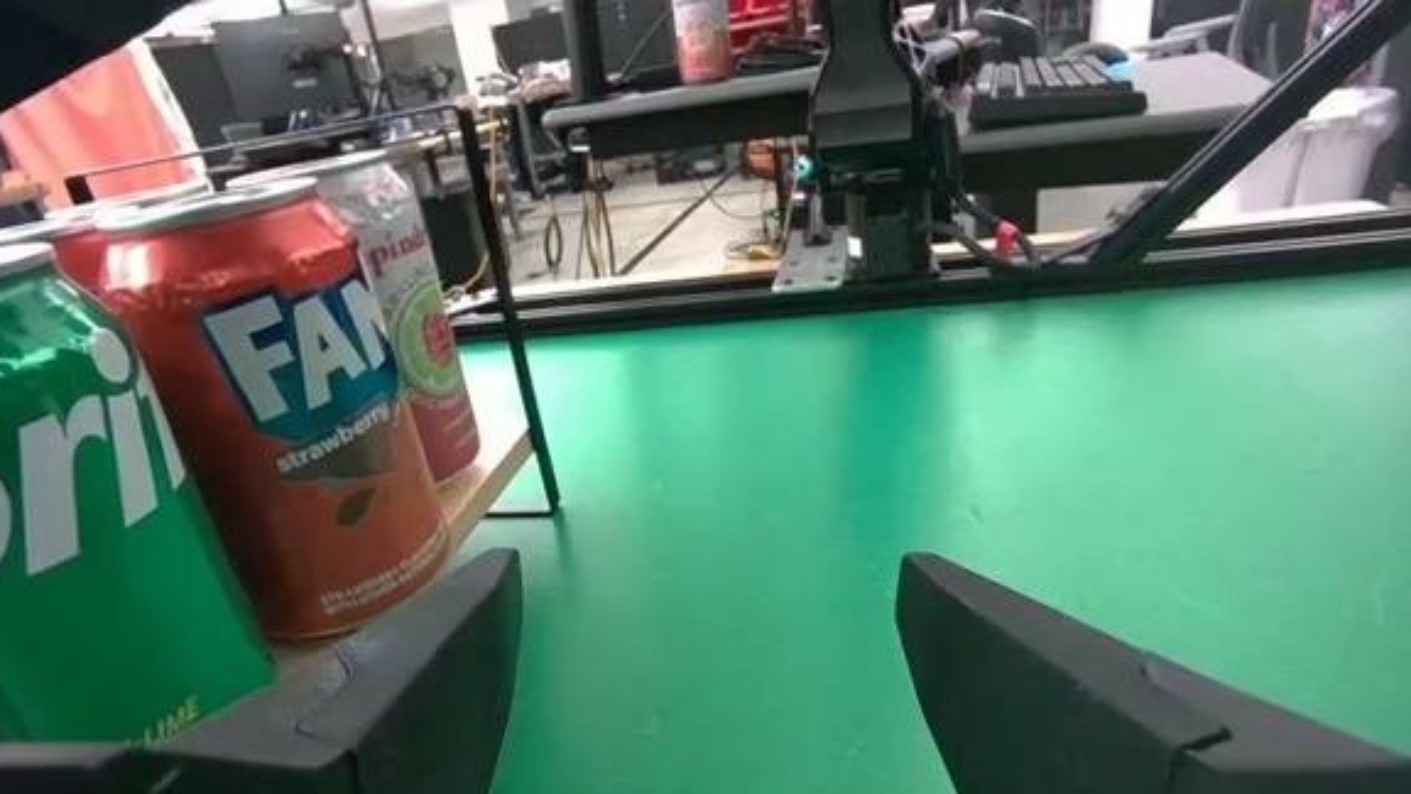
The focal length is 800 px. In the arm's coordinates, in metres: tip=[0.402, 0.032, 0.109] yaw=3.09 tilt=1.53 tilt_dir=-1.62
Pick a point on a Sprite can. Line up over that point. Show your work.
Sprite can: pixel (18, 488)
Where the gripper would land: below the picture
Error right in the picture ≈ -0.115 m
Error up in the picture ≈ 0.027 m
Picture right, in the arm's axes = (cos(yaw), sin(yaw)) = (cos(3.09), sin(3.09)) = (-0.999, 0.052)
Picture up, in the arm's axes = (-sin(yaw), cos(yaw)) = (-0.052, -0.999)
Move = error right · picture right + error up · picture up = -0.115 · (-0.999, 0.052) + 0.027 · (-0.052, -0.999) = (0.113, -0.033) m
Goal = tip + move = (0.402, 0.032) + (0.113, -0.033) = (0.515, -0.001) m
Distance to move = √(0.113² + (-0.033)²) = 0.118 m
Lined up before the move (within 0.02 m)? 0.118 ≥ 0.02, so no
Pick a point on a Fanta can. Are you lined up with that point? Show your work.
Fanta can: pixel (280, 400)
Where the gripper would land: below the picture
Error right in the picture ≈ -0.101 m
Error up in the picture ≈ 0.095 m
Picture right, in the arm's axes = (cos(yaw), sin(yaw)) = (cos(3.09), sin(3.09)) = (-0.999, 0.052)
Picture up, in the arm's axes = (-sin(yaw), cos(yaw)) = (-0.052, -0.999)
Move = error right · picture right + error up · picture up = -0.101 · (-0.999, 0.052) + 0.095 · (-0.052, -0.999) = (0.096, -0.100) m
Goal = tip + move = (0.402, 0.032) + (0.096, -0.100) = (0.498, -0.068) m
Distance to move = √(0.096² + (-0.100)²) = 0.139 m
Lined up (within 0.02 m)? 0.139 ≥ 0.02, so no
